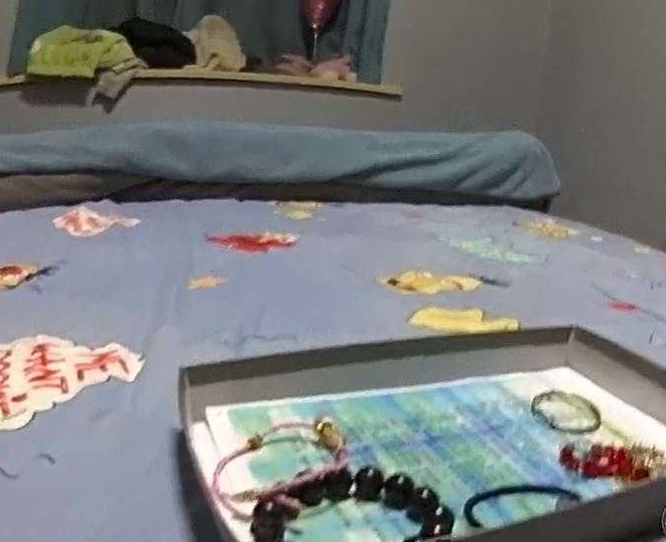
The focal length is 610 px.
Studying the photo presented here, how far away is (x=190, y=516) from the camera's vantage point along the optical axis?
258mm

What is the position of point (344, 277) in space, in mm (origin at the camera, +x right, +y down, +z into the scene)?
(13, 7, 670)

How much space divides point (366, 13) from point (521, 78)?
0.76m

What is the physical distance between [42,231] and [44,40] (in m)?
1.57

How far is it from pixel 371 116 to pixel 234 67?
0.60m

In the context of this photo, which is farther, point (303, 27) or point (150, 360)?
point (303, 27)

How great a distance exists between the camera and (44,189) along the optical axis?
107.3 cm

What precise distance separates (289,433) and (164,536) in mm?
105

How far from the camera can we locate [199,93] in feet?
7.44

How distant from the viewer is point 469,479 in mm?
289

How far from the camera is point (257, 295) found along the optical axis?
59.7 centimetres

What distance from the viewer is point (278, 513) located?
24.1cm

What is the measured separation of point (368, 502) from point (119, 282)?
17.71 inches

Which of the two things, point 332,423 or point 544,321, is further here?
point 544,321

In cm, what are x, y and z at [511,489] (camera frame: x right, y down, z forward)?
(8.8, 10.6, 27.8)

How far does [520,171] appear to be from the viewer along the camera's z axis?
1369 mm

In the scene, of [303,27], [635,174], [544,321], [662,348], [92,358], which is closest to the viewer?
[92,358]

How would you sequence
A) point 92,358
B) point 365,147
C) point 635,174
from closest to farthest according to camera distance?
point 92,358 → point 365,147 → point 635,174

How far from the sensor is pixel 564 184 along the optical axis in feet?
8.07

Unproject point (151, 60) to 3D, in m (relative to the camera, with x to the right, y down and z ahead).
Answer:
(-0.711, -0.846, 2.228)

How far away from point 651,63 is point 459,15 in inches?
33.43

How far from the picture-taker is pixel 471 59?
8.345 feet

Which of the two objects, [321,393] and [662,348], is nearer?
[321,393]
